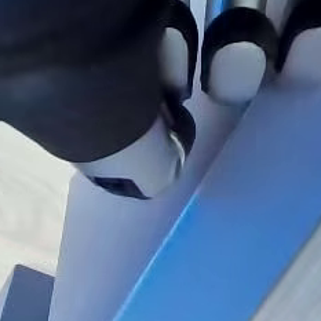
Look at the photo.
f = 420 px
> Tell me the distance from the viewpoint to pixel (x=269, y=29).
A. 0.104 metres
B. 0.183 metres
A
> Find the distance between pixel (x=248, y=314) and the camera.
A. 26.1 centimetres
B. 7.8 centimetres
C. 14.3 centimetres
C
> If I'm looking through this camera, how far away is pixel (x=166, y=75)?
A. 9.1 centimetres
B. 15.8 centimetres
A
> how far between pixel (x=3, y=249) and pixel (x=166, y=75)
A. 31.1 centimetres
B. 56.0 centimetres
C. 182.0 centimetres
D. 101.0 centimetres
A
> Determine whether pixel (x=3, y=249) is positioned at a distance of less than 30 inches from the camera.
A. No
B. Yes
B
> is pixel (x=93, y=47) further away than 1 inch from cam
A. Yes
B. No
A
